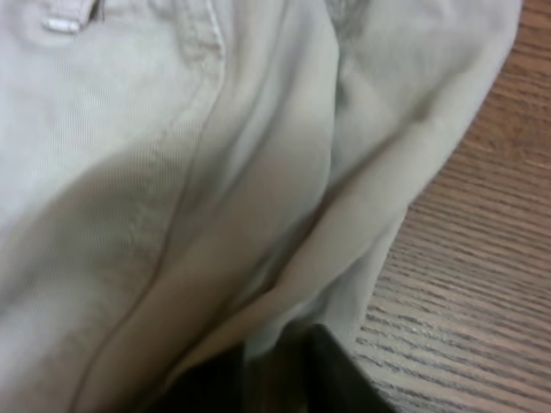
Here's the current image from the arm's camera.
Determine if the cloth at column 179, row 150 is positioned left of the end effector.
yes
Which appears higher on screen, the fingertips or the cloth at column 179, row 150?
the cloth at column 179, row 150
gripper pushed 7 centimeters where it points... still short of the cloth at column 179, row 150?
no
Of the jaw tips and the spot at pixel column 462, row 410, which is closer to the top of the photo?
the jaw tips
